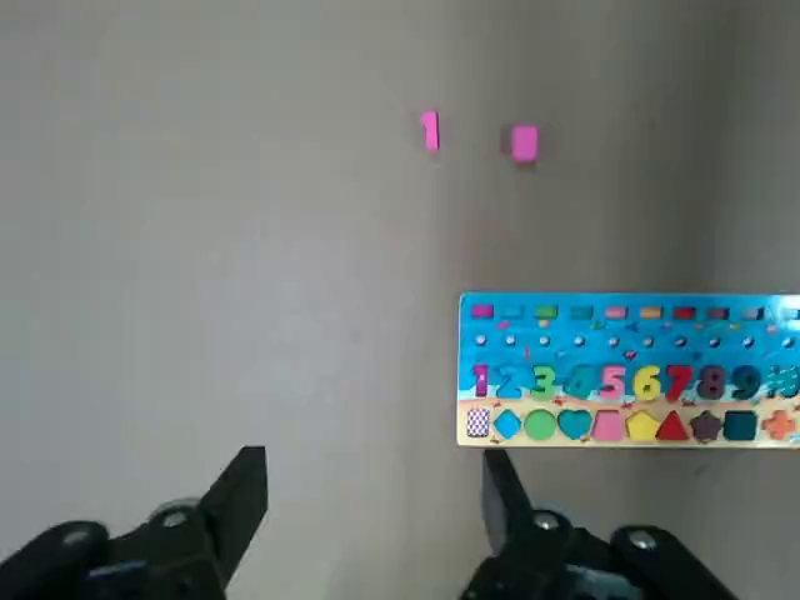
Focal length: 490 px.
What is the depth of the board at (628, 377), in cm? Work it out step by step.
Real span: about 17.8 cm
Edge pixels: (628, 293), (628, 446)
Span in the image = 446 - 293 = 153 px
Distance from the camera = focal length * real span / span in the image = 490 * 17.8 / 153 = 57.0 cm
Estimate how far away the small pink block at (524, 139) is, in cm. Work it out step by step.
Real span: about 3.6 cm
Edge pixels: (524, 125), (524, 161)
Span in the image = 161 - 125 = 36 px
Distance from the camera = focal length * real span / span in the image = 490 * 3.6 / 36 = 49.0 cm
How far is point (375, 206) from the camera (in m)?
0.522
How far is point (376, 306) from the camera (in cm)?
53.9
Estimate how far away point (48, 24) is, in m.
0.494
